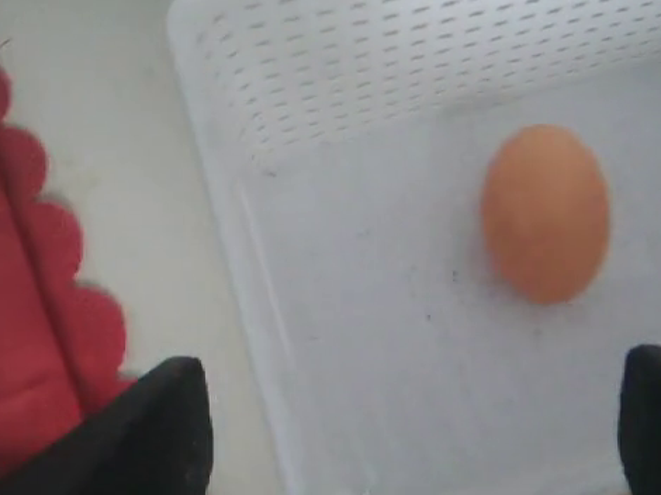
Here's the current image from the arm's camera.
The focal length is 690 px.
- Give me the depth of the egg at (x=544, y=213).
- about 21.8 centimeters
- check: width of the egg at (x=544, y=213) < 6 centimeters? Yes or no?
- yes
